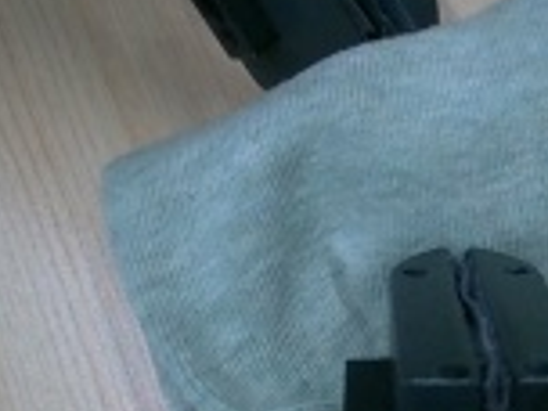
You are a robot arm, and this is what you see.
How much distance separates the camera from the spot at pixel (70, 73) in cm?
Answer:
16.4 centimetres
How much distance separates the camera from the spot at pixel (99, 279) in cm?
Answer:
14.3 centimetres
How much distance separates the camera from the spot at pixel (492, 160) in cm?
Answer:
9.0 centimetres
